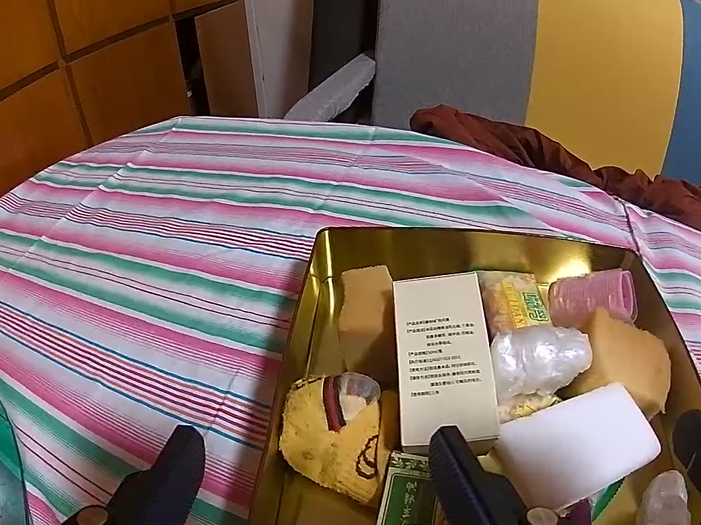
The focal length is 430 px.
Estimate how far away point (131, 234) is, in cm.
44.1
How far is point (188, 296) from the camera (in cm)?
36.4
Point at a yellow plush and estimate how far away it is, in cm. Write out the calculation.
Location: (332, 443)
Endpoints: (322, 488), (350, 372)
Size in pixels = √((350 - 322)² + (488 - 372)²) = 119 px
Physical size ≈ 6.5 cm
Depth = focal length × physical size / size in pixels = 430 × 6.5 / 119 = 23.5 cm
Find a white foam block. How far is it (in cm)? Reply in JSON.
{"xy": [580, 447], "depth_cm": 19.5}
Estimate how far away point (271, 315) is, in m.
0.343
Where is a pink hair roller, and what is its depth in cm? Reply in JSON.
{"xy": [594, 297], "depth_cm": 25.4}
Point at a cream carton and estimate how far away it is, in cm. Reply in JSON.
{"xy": [444, 360], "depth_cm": 21.5}
